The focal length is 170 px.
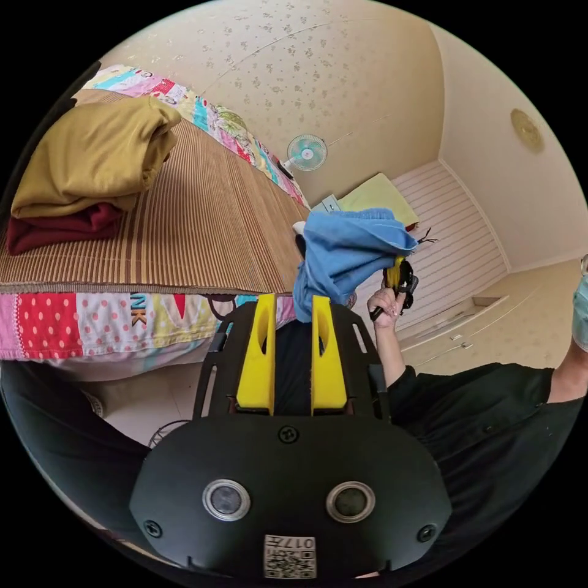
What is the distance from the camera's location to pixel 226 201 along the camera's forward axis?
57.4cm

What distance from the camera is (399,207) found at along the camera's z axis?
216.4 cm

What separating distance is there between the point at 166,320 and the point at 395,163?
3454 mm

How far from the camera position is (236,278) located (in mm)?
479

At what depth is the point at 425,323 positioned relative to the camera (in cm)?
245.4

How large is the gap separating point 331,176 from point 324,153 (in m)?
0.809

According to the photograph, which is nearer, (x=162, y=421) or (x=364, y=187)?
(x=162, y=421)

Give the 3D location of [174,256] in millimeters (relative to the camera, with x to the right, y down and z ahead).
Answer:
(-275, -99, 327)

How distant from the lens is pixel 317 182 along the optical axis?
7.285 ft

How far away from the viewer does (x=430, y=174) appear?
1.999m

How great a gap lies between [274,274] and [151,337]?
1.581 ft

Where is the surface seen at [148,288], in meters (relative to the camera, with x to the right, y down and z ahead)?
(-0.276, -0.023, 0.252)

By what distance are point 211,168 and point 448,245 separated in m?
3.249

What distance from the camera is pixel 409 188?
7.364ft

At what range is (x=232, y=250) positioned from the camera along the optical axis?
1.680 feet

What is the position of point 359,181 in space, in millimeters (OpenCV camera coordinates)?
(1046, -1974, 2384)

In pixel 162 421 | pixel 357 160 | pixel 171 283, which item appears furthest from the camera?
pixel 357 160

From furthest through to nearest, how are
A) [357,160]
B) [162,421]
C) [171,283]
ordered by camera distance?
[357,160], [162,421], [171,283]

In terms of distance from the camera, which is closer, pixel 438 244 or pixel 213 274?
pixel 213 274

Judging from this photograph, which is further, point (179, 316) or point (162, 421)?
point (162, 421)

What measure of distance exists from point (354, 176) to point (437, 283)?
219.1 centimetres

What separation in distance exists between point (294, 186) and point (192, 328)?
1.826 m

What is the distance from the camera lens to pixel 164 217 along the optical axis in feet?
1.064
